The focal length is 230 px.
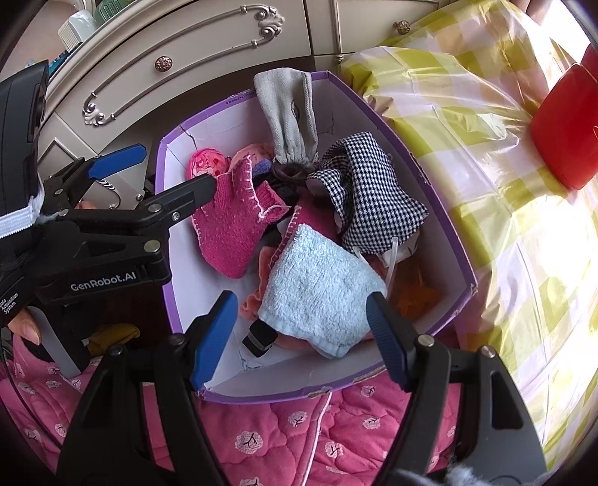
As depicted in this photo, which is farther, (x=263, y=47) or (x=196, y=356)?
(x=263, y=47)

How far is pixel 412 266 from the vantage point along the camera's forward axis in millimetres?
221

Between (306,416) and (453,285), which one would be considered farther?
(453,285)

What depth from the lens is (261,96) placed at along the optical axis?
239 millimetres

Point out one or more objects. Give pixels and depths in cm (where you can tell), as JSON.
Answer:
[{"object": "grey pouch", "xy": [288, 108], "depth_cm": 24.3}, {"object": "light blue towel", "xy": [318, 292], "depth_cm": 18.6}, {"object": "pink quilted cover", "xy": [280, 430]}, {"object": "black-and-white checked cloth", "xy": [370, 187], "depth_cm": 18.2}, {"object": "purple box", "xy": [185, 286], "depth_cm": 20.7}, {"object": "pink flowered pouch", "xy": [206, 165], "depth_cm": 28.7}]

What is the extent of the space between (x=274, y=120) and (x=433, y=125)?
0.180 metres

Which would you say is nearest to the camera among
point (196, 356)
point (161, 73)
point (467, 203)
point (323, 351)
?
point (196, 356)

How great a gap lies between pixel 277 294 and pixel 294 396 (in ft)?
0.280

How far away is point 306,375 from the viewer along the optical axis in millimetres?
169

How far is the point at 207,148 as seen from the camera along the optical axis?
0.961 ft

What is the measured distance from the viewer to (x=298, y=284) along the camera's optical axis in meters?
0.186

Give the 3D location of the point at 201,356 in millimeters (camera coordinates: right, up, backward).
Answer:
(-37, -45, -69)

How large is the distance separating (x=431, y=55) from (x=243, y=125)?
289mm

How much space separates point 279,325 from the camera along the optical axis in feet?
0.607

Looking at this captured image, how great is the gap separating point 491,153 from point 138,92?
1.682 ft

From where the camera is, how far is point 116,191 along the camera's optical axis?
15.41 inches

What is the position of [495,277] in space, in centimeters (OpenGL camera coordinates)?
(15.9, -3.8, -13.7)

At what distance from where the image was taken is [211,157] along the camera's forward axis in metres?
0.293
